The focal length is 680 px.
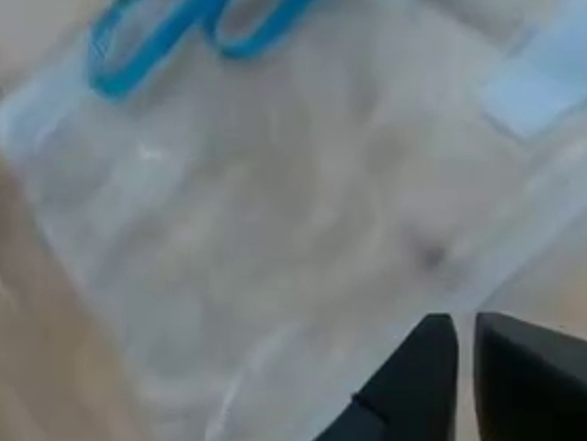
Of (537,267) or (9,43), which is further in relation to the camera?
(9,43)

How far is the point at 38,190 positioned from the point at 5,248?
19 millimetres

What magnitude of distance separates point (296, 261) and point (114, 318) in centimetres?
5.1

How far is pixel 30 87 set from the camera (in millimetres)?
225

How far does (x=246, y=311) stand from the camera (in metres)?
0.166

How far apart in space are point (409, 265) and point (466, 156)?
29 mm

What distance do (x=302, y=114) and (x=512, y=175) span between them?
2.29 inches

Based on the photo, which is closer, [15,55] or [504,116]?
[504,116]

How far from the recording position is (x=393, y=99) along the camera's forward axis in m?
0.170

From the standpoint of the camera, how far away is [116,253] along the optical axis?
189 mm

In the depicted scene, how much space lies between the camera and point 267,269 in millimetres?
168

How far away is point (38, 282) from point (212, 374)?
62mm

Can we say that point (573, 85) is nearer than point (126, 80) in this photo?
Yes

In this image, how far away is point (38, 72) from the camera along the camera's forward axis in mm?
226

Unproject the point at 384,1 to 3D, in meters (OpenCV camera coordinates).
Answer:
(0.025, -0.059, 0.182)

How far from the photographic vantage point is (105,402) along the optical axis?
17.4cm

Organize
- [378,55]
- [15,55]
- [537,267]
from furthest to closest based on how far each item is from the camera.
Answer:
[15,55] → [378,55] → [537,267]

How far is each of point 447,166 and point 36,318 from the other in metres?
0.116

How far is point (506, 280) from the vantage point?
143 mm

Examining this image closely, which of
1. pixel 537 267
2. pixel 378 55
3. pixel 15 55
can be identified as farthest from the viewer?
pixel 15 55

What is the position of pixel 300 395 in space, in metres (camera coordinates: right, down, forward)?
(0.002, 0.039, 0.153)

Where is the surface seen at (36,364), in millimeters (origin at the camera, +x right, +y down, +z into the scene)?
(-65, 37, 187)

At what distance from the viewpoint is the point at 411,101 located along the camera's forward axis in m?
0.168
